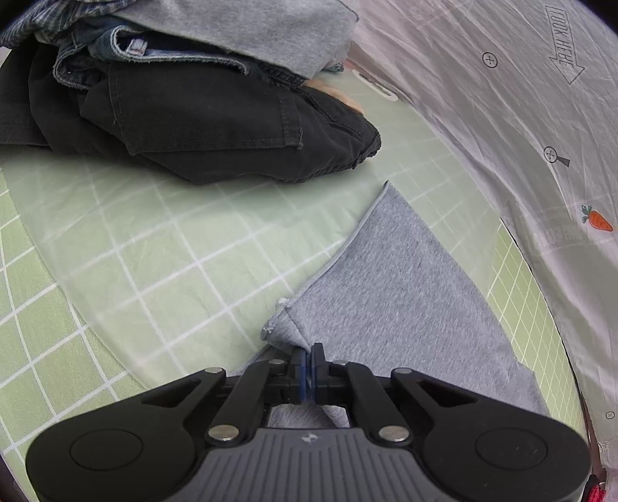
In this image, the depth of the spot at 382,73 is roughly forty-three centimetres.
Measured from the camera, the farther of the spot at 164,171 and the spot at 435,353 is the spot at 435,353.
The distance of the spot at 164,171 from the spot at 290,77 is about fourteen centimetres.
